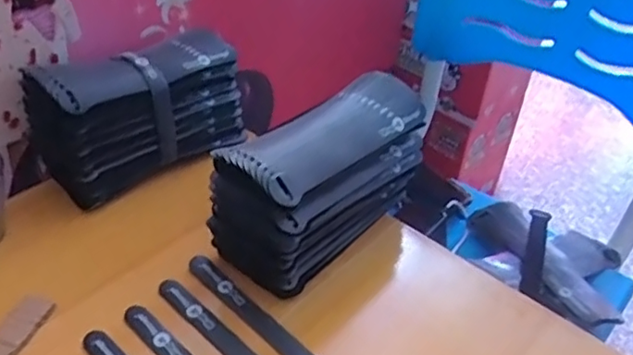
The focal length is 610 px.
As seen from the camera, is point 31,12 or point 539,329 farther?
point 31,12

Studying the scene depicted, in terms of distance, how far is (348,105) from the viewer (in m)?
0.599

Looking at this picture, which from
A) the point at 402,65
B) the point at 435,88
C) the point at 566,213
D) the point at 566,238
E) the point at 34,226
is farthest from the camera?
the point at 566,213

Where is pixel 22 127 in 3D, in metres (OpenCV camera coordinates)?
(-0.326, -0.056, 0.675)

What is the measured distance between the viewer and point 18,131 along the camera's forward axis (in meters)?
0.676

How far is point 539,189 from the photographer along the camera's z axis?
215.0 cm

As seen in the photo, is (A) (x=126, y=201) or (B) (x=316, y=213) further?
(A) (x=126, y=201)

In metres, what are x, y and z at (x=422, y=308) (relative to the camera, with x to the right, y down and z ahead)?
(0.095, 0.117, 0.544)

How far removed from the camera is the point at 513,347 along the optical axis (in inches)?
20.31

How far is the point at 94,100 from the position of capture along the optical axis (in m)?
0.602

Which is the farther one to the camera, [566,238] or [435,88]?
[435,88]

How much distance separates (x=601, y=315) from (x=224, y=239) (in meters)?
0.421

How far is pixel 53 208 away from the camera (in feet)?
2.135

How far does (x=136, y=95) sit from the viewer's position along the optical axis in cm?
64.3

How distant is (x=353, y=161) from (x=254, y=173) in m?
0.099

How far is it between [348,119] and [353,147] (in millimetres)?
50

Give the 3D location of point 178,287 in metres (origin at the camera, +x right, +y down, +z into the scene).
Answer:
(-0.125, 0.100, 0.552)

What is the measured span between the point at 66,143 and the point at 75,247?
11.5cm

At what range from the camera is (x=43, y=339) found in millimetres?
499

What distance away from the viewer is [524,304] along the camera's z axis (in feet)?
1.824

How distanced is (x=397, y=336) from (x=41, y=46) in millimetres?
490

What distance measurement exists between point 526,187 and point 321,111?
1604 millimetres

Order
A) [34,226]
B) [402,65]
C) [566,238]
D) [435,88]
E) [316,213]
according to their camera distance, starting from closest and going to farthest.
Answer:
[316,213] < [34,226] < [566,238] < [435,88] < [402,65]
